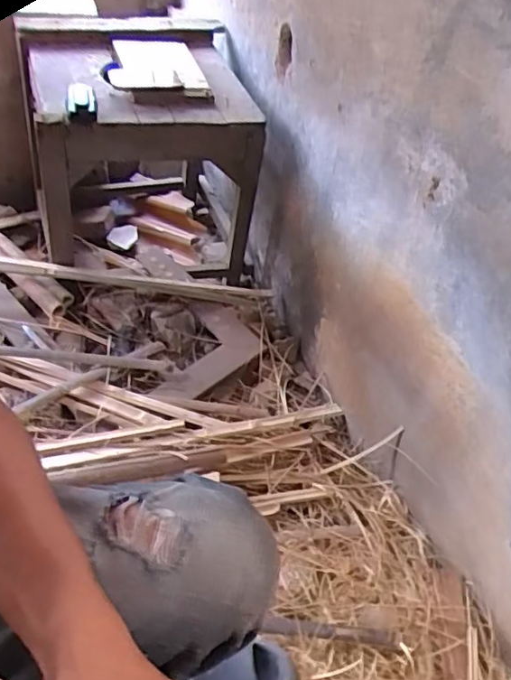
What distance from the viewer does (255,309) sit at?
135.8 cm

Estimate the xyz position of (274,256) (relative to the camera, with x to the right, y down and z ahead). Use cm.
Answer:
(4.5, -19.4, 139.1)

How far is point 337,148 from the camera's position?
1.03 metres

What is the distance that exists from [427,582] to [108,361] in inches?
27.26

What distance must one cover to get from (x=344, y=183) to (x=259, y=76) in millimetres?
427

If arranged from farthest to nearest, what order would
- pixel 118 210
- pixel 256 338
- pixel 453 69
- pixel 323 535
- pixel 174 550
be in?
pixel 118 210, pixel 256 338, pixel 323 535, pixel 453 69, pixel 174 550

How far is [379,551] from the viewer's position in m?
0.94

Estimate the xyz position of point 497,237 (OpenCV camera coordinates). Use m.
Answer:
(0.293, -0.123, 0.721)

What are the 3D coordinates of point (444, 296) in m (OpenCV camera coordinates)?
(0.264, -0.060, 0.831)

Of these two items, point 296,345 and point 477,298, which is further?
point 296,345

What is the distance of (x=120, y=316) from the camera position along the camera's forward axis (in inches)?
50.22

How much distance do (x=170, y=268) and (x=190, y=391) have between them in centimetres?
35.2

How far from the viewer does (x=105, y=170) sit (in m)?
1.62

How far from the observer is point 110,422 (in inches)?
42.98

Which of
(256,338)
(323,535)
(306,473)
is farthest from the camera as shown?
(256,338)

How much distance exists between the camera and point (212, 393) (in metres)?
1.18

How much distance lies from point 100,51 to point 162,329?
2.091ft

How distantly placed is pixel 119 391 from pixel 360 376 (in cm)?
45.7

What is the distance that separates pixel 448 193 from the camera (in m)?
0.79

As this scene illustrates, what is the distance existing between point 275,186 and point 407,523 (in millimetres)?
764

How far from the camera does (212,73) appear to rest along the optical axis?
1.33 metres

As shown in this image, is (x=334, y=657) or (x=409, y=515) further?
(x=409, y=515)

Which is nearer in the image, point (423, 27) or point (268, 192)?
point (423, 27)
